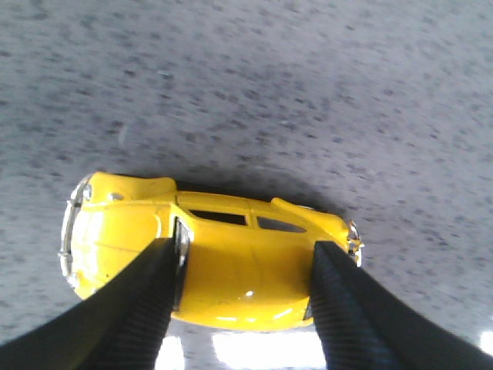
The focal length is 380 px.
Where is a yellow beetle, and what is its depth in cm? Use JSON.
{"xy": [245, 250], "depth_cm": 10.4}
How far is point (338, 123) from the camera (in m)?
0.138
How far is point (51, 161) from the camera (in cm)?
12.1
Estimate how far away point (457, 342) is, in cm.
6.3
